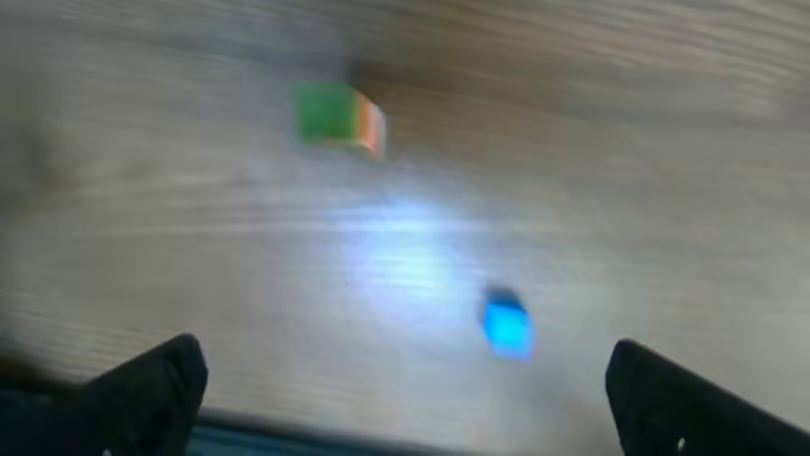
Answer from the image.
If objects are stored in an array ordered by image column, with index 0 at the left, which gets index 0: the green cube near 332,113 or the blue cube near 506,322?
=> the green cube
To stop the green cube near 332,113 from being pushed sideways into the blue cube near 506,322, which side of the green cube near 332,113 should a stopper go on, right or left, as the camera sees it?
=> right
